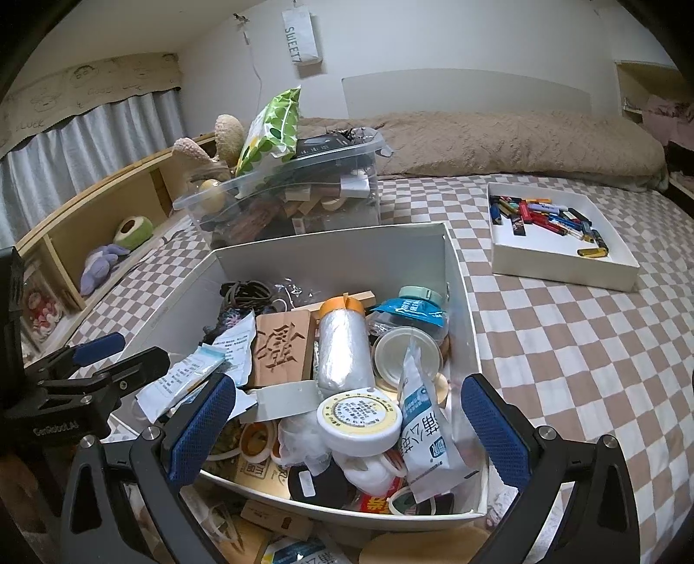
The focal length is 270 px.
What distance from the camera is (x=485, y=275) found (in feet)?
1.174

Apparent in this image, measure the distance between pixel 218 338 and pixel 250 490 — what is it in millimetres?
196

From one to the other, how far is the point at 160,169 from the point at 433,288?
125.7cm

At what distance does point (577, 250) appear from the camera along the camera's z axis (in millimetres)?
347

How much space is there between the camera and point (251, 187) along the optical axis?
37.8 centimetres

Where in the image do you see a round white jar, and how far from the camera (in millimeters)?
(359,419), 144 millimeters

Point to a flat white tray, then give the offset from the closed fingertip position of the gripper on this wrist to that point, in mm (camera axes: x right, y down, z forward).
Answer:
[564,256], offset (299, -95, 152)

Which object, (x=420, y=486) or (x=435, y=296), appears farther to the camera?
(x=435, y=296)

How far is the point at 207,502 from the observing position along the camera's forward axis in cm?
15.6

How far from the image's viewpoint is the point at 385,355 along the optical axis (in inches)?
7.95

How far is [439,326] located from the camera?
0.722 ft

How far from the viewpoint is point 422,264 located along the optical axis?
29.1cm

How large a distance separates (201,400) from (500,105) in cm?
127.0

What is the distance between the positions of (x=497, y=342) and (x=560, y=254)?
0.171m

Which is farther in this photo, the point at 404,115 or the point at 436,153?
the point at 404,115

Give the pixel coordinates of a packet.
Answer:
[299,555]

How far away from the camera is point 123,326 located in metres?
0.417

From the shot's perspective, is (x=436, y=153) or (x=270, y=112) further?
(x=436, y=153)

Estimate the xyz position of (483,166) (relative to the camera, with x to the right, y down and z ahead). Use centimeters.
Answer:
(41.5, -40.9, 68.1)

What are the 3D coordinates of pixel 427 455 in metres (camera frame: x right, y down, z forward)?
(0.040, 0.079, 0.114)
